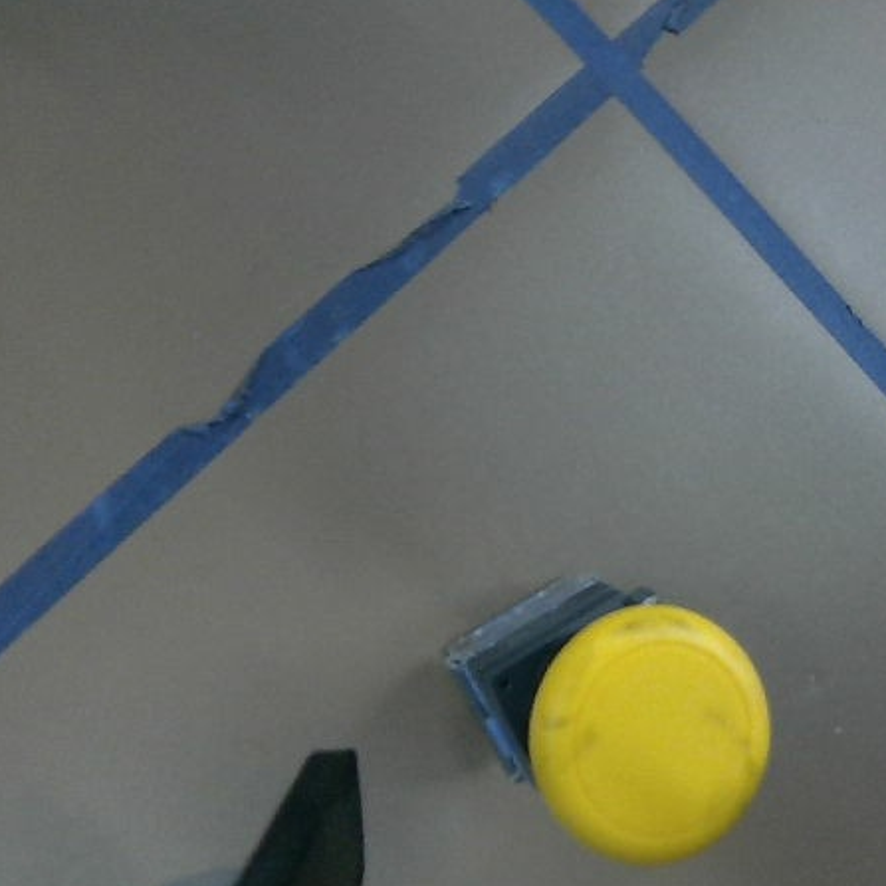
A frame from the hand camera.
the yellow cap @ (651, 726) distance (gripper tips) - 8 mm
